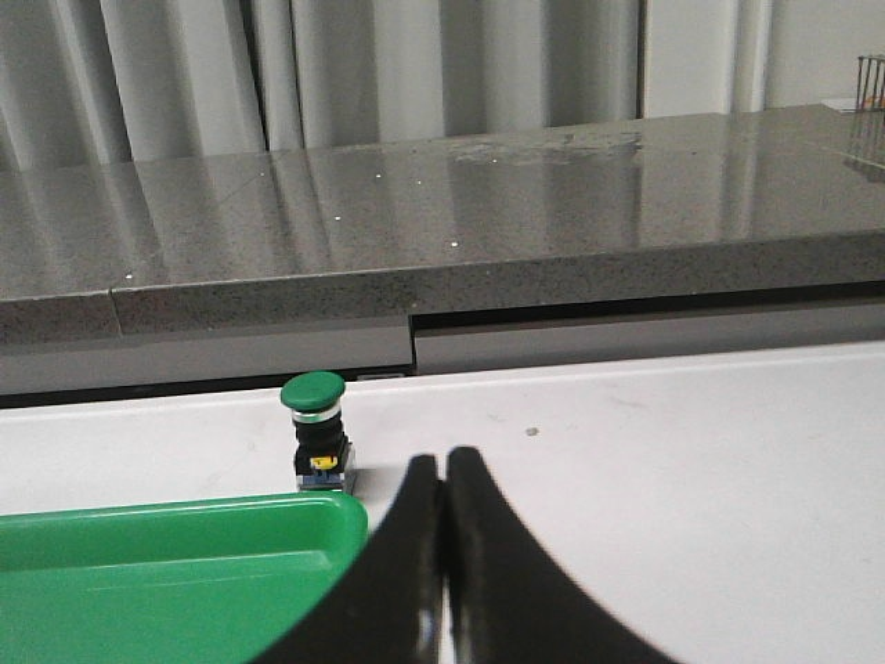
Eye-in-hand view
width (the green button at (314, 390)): 4 centimeters
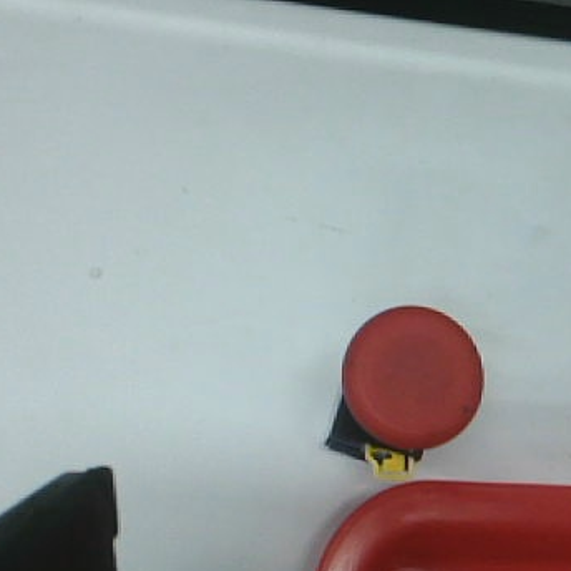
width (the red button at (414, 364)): 4 centimeters
